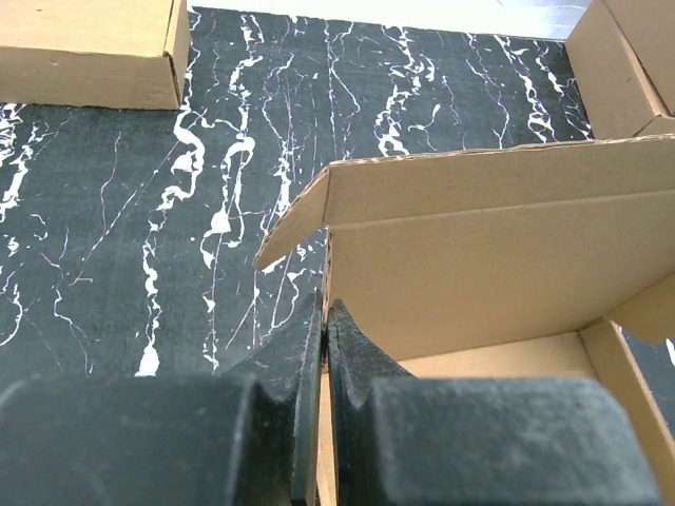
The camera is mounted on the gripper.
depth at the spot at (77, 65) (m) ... 0.30
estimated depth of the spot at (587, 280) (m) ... 0.21
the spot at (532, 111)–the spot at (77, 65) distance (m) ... 0.40
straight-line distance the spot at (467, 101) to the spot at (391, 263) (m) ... 0.31
